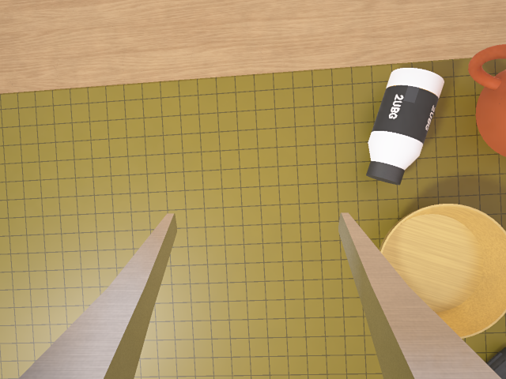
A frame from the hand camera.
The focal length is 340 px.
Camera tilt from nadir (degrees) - 4°
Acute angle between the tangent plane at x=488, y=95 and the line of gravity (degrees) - 0°
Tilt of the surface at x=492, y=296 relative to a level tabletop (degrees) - 71°
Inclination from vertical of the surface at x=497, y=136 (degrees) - 0°
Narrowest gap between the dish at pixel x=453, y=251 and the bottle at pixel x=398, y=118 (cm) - 2.5 centimetres
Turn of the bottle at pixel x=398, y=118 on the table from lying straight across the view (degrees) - 72°
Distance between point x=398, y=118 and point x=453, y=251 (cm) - 13.7 centimetres
